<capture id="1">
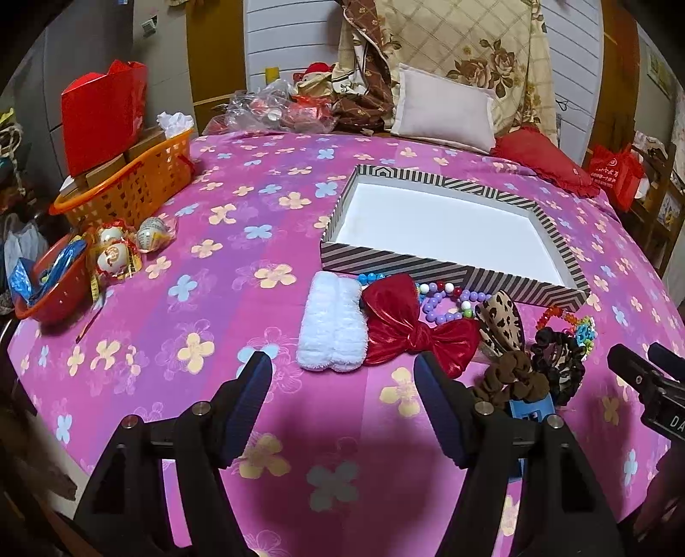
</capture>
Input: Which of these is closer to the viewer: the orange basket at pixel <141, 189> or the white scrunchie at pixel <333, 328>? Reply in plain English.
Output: The white scrunchie is the nearer one.
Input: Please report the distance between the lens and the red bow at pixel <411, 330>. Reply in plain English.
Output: The red bow at pixel <411, 330> sits about 20.4cm away.
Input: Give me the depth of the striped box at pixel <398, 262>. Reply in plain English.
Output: Looks like 24.6cm.
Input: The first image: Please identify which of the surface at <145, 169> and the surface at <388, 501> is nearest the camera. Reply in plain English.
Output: The surface at <388, 501> is closer to the camera.
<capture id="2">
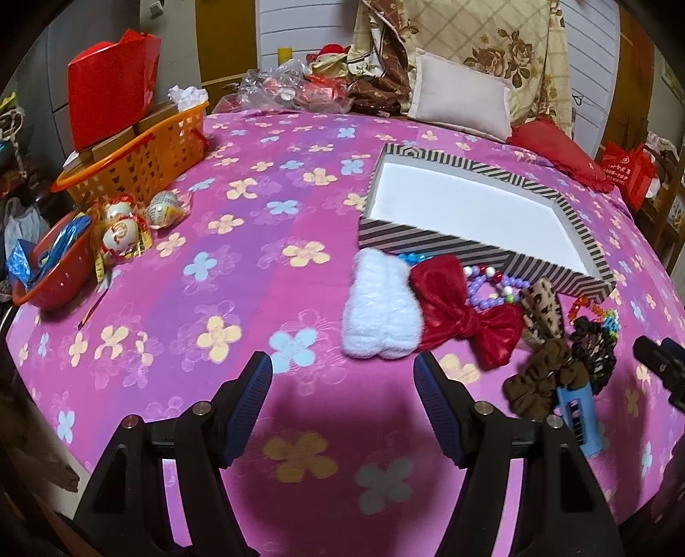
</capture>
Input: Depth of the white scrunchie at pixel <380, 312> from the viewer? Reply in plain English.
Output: 16.1cm.
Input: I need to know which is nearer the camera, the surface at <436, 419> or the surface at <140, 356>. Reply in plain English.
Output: The surface at <436, 419> is the nearer one.
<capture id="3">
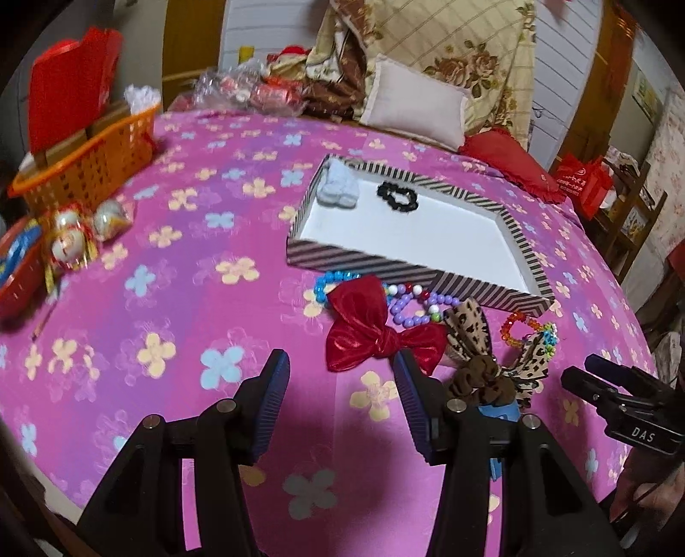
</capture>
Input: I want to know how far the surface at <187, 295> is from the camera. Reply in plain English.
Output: The depth is 21.5cm.
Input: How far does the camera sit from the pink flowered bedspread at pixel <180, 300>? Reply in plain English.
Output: Estimated at 21.0cm.
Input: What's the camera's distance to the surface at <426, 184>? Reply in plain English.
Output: Around 39.6cm.
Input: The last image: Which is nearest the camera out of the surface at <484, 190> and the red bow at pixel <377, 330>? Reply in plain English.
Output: Looks like the red bow at pixel <377, 330>.
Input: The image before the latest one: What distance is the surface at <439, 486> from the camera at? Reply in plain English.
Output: Roughly 12.2cm.
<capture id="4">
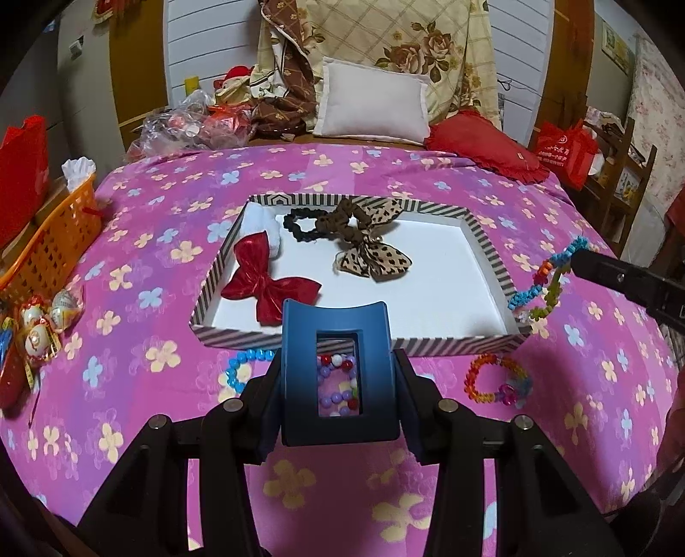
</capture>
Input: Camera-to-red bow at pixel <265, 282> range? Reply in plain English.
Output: It's 25.6cm away.
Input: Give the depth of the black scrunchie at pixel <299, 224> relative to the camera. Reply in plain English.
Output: Its depth is about 35.7cm.
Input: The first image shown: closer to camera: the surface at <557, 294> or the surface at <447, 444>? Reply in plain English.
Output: The surface at <447, 444> is closer to the camera.
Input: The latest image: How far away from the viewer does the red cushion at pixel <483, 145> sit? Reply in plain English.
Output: I'd estimate 62.5cm.
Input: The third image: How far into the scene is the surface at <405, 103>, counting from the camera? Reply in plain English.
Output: I'd say 76.7cm.
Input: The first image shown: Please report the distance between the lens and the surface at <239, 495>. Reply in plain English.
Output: Its depth is about 12.7cm.
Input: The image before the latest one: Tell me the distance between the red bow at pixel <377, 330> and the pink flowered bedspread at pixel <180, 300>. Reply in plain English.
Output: Somewhere around 17.9cm.
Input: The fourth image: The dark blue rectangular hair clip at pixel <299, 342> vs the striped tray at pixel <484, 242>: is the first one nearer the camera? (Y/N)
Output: Y.
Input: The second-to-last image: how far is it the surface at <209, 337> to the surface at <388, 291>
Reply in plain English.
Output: I get 16.3cm.
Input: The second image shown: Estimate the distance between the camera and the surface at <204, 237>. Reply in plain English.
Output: Its depth is about 26.8cm.
